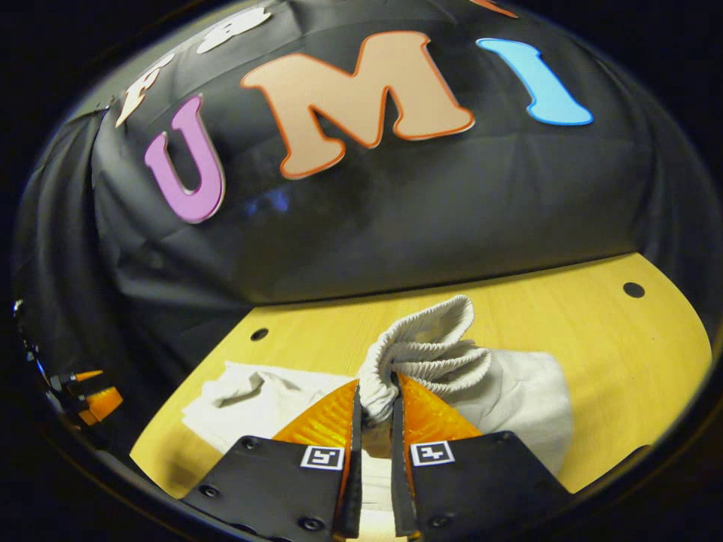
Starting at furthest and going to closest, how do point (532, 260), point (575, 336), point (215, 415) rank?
point (532, 260) → point (215, 415) → point (575, 336)

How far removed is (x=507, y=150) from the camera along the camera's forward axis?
32.2cm

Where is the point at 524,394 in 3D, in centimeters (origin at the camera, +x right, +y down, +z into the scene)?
(14.6, 12.5, 15.4)

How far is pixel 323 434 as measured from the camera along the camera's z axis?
74 millimetres

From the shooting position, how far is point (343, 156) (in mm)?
389

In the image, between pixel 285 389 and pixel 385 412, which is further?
pixel 285 389

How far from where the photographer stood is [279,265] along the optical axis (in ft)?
1.683

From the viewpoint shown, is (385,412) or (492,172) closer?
(385,412)

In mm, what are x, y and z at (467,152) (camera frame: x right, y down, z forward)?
(181, -236, 345)

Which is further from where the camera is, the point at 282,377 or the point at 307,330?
the point at 307,330

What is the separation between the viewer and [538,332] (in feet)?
0.960

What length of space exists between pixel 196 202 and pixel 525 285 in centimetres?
72.0

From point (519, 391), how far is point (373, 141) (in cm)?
45.0

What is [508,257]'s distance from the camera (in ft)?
1.374

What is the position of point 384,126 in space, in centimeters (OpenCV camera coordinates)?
(3.6, -28.5, 35.0)

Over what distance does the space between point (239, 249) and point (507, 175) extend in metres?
0.577

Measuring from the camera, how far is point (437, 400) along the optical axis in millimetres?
100

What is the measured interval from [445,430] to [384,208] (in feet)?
1.356

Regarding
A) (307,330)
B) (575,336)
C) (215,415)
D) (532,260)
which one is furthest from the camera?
(307,330)

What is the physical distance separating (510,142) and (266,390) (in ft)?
2.145

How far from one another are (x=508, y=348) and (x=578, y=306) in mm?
171

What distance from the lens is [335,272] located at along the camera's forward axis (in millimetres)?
515

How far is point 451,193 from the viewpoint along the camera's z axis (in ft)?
1.273
